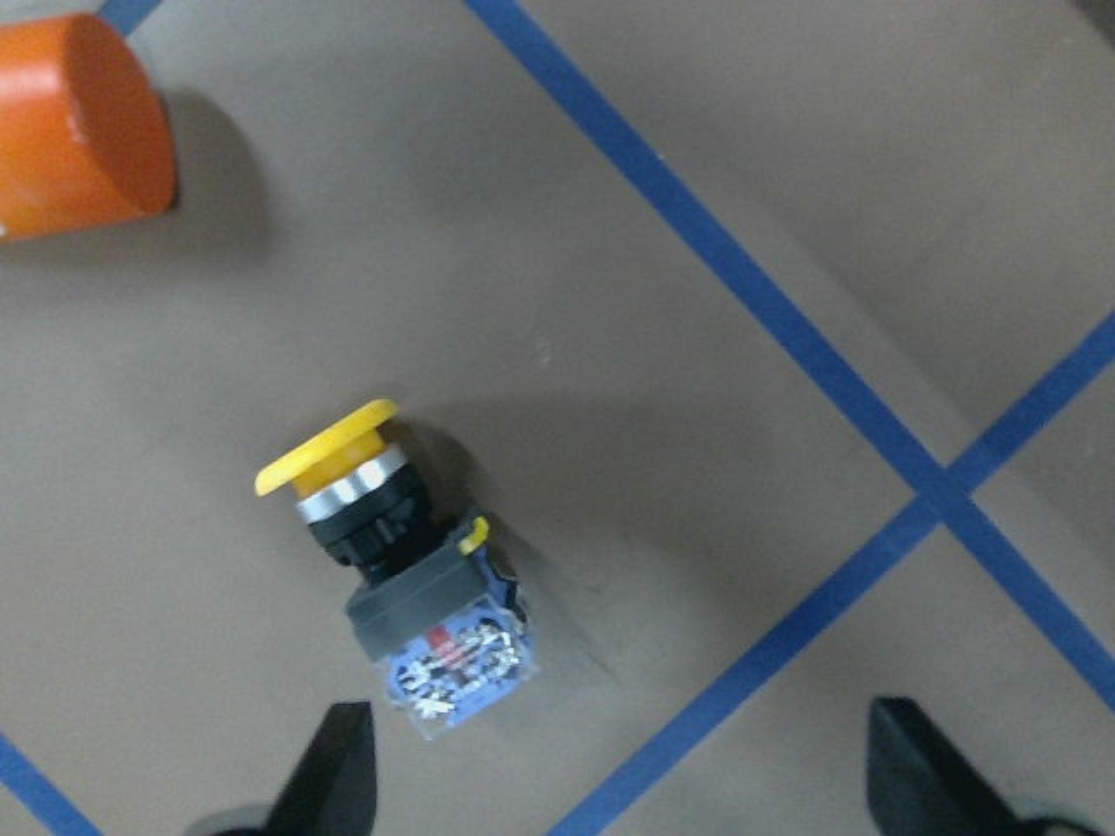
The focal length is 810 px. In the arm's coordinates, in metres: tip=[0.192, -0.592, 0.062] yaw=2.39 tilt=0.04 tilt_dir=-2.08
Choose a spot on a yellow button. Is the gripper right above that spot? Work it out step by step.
Yellow button: at (392, 566)
Spot straight below the gripper: (610, 619)
Gap right in the picture ≈ -0.052 m
Gap up in the picture ≈ 0.022 m
Picture right, in the arm's axes = (cos(yaw), sin(yaw)) = (cos(2.39), sin(2.39)) = (-0.731, 0.683)
Picture up, in the arm's axes = (-sin(yaw), cos(yaw)) = (-0.683, -0.731)
Move = gap right × picture right + gap up × picture up = -0.052 × (-0.731, 0.683) + 0.022 × (-0.683, -0.731) = (0.023, -0.052) m
New position = tip + move = (0.192, -0.592) + (0.023, -0.052) = (0.215, -0.644) m
Distance to move = √(0.023² + (-0.052)²) = 0.057 m
Lined up (within 0.02 m)? 0.057 ≥ 0.02, so no
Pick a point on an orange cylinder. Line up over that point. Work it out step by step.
Orange cylinder: at (79, 124)
Spot straight below the gripper: (610, 619)
Gap right in the picture ≈ -0.113 m
Gap up in the picture ≈ 0.120 m
Picture right, in the arm's axes = (cos(yaw), sin(yaw)) = (cos(2.39), sin(2.39)) = (-0.731, 0.683)
Picture up, in the arm's axes = (-sin(yaw), cos(yaw)) = (-0.683, -0.731)
Move = gap right × picture right + gap up × picture up = -0.113 × (-0.731, 0.683) + 0.120 × (-0.683, -0.731) = (0.001, -0.165) m
New position = tip + move = (0.192, -0.592) + (0.001, -0.165) = (0.193, -0.757) m
Distance to move = √(0.001² + (-0.165)²) = 0.165 m
Lined up already (within 0.02 m)? 0.165 ≥ 0.02, so no
